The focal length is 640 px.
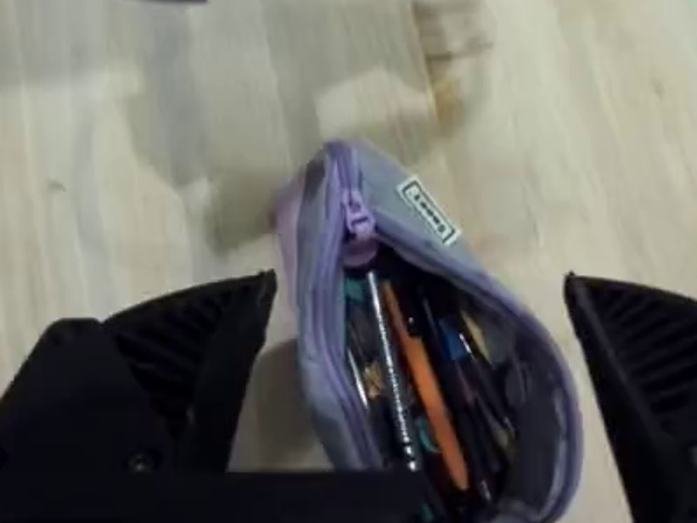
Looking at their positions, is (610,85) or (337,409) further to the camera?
(610,85)

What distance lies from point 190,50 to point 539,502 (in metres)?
0.313

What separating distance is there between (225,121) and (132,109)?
5.3cm

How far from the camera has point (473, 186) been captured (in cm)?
38.0

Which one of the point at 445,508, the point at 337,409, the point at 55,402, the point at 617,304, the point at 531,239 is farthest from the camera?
the point at 531,239

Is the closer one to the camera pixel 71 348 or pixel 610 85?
pixel 71 348

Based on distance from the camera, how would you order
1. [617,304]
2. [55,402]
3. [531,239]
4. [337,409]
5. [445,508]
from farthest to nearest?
[531,239]
[445,508]
[337,409]
[617,304]
[55,402]

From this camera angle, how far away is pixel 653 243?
0.377 m

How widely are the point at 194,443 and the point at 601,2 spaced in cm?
39.0

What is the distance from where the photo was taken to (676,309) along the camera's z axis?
0.144 m

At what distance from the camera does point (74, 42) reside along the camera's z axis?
388mm

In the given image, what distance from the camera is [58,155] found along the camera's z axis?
37.9 cm

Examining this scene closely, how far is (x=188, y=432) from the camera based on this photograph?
12.4cm

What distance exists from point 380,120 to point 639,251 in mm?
178

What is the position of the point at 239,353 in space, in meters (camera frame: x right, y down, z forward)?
(-0.026, 0.022, 0.161)

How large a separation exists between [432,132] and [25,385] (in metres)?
0.294

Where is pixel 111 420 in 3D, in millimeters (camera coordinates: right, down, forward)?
(-42, 29, 123)

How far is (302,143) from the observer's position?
0.382m

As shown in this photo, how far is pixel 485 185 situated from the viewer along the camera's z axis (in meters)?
0.380

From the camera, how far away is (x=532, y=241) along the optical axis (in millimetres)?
376

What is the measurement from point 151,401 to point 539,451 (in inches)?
8.53

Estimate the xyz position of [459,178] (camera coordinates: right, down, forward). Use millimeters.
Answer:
(67, -50, 381)
